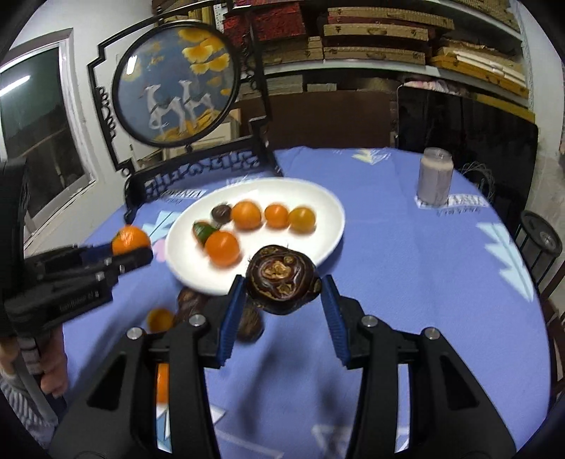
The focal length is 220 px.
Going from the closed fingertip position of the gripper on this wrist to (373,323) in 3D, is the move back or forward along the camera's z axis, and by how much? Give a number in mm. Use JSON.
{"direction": "back", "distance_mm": 59}

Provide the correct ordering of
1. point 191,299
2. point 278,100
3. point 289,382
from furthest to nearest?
point 278,100, point 191,299, point 289,382

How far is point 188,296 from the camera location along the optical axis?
218 mm

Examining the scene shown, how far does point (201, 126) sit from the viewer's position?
421 millimetres

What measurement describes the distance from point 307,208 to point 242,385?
0.739 feet

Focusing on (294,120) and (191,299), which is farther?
(294,120)

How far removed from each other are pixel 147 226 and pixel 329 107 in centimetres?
98.0

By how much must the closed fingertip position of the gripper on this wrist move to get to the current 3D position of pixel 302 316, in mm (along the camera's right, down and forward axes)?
(19, 58, 77)

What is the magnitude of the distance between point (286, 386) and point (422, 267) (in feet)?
0.673

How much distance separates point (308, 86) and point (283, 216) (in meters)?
1.011

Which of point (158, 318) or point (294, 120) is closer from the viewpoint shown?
point (158, 318)

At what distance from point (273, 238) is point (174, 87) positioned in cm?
38.7

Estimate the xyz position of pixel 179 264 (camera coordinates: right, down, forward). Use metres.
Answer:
(-0.133, 0.052, 0.255)

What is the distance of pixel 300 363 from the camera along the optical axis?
0.543ft

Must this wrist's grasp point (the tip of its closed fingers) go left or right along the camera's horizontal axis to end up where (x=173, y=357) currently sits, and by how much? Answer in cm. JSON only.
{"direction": "left", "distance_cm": 3.5}

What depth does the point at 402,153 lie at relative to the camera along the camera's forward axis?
1.660 feet

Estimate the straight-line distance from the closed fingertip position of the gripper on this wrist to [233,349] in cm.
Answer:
11.4

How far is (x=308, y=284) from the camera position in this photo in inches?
4.46

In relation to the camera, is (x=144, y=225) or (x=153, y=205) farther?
(x=153, y=205)

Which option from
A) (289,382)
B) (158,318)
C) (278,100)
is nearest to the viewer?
(289,382)

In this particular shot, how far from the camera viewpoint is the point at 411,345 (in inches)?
2.45

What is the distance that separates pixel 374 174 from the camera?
429 mm

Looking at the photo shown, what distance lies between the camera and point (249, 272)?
0.118 m

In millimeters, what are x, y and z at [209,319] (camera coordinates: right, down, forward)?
(-29, 38, 78)

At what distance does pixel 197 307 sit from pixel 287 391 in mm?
125

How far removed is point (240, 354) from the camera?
0.179 m

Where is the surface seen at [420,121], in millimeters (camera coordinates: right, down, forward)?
(632, -473, 770)
